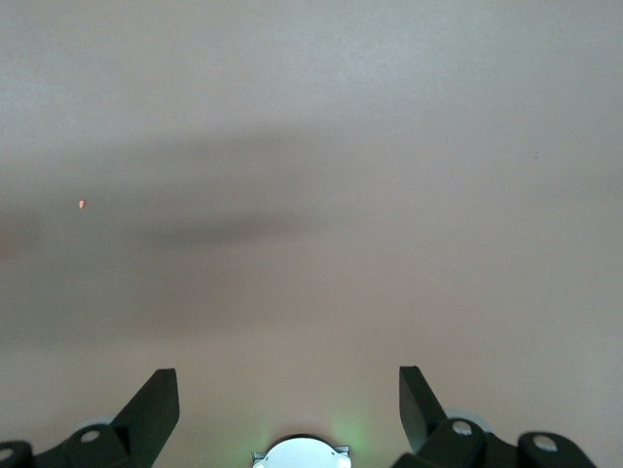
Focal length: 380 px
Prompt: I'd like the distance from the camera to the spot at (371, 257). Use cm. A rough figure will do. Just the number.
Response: 58

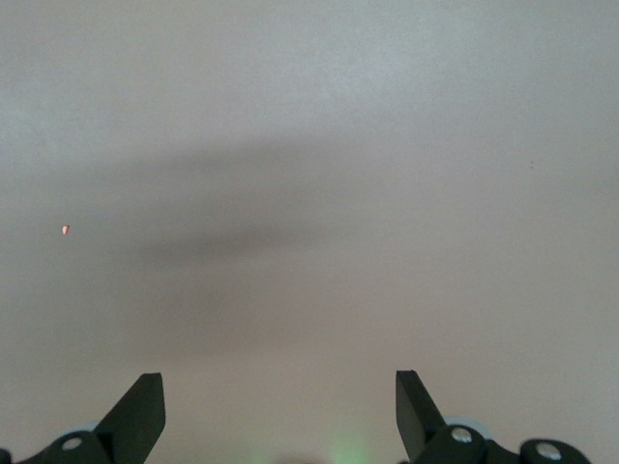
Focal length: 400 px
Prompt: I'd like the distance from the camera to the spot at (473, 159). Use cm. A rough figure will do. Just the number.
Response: 53

